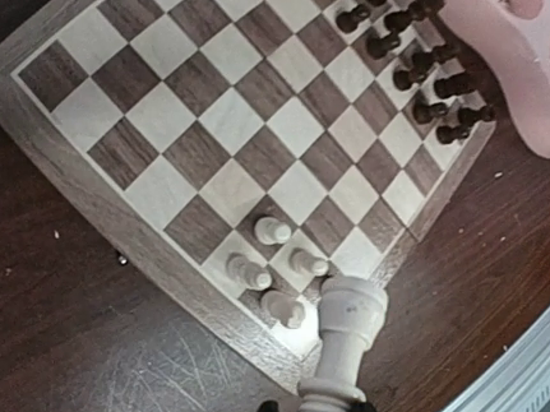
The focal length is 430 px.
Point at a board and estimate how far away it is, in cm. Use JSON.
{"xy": [189, 93], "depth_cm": 23.9}
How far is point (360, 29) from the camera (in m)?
0.294
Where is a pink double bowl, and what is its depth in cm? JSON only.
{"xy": [532, 42], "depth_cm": 35.5}
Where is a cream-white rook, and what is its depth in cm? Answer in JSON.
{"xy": [285, 308], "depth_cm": 24.7}
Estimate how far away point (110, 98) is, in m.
0.218
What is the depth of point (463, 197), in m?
0.375
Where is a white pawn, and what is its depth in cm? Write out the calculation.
Pixel: (273, 231)
Edge pixels: (254, 230), (290, 230)
Apparent span = 290 − 254 = 36 px
Real span ≈ 2.1 cm
Depth = focal length × real span / apparent span = 430 × 2.1 / 36 = 25.1 cm
